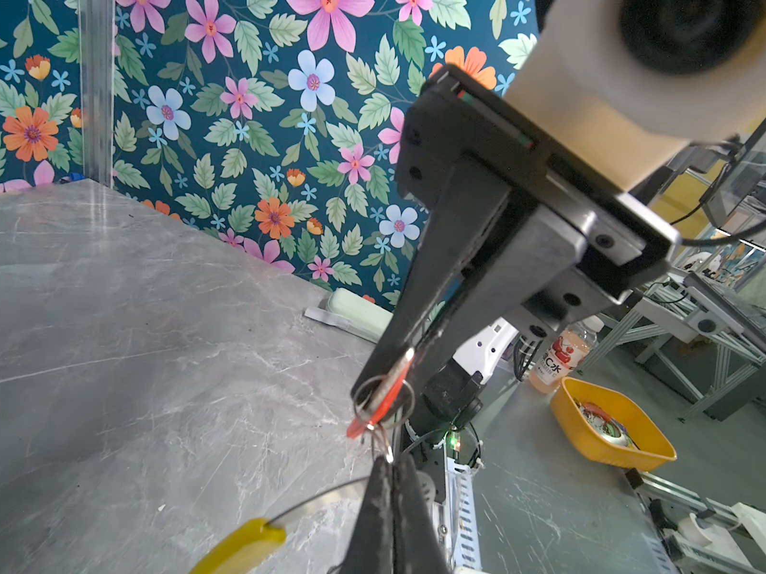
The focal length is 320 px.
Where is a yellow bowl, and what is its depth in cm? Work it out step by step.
Pixel: (655, 453)
Endpoints: (551, 409), (673, 447)
Apparent span = √((673 - 551)² + (447 - 409)²) = 128 px
Physical span ≈ 25.8 cm
Depth = focal length × physical span / apparent span = 320 × 25.8 / 128 = 64.5 cm
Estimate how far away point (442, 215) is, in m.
0.104
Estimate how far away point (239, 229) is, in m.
0.730
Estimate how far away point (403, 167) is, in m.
0.136
